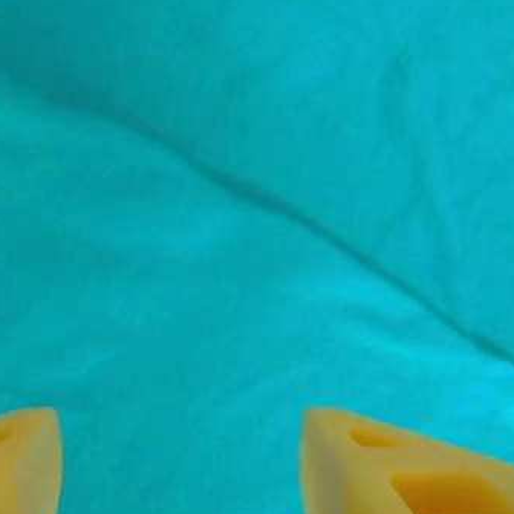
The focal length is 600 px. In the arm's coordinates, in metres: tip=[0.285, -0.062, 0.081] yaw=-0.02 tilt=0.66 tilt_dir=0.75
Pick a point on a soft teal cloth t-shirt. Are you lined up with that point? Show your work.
Soft teal cloth t-shirt: at (227, 141)
Spot straight below the gripper: (52, 353)
Offset right in the picture ≈ 0.050 m
Offset up in the picture ≈ 0.055 m
Picture right, in the arm's axes = (cos(yaw), sin(yaw)) = (cos(-0.02), sin(-0.02)) = (1.000, -0.020)
Picture up, in the arm's axes = (-sin(yaw), cos(yaw)) = (0.020, 1.000)
Move = offset right × picture right + offset up × picture up = 0.050 × (1.000, -0.020) + 0.055 × (0.020, 1.000) = (0.051, 0.054) m
Target = tip + move = (0.285, -0.062) + (0.051, 0.054) = (0.336, -0.008) m
Distance to move = √(0.051² + 0.054²) = 0.074 m
Lined up (within 0.02 m)? 0.074 ≥ 0.02, so no
